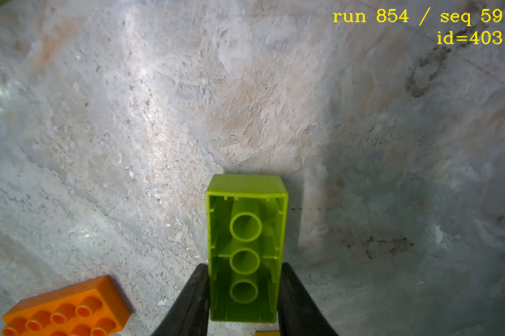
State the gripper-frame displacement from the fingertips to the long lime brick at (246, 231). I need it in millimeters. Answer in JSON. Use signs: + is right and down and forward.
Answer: {"right_mm": 2, "down_mm": -24, "forward_mm": 2}
